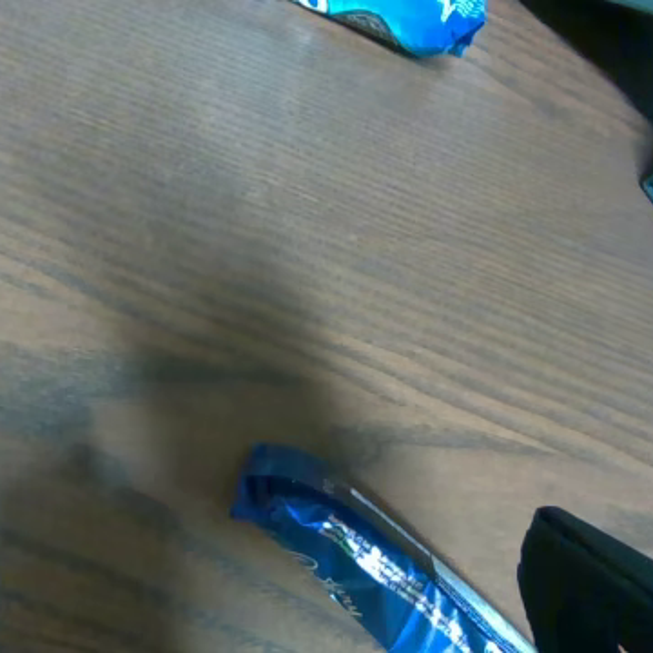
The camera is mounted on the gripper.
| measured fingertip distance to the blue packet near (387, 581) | 9.7 cm |
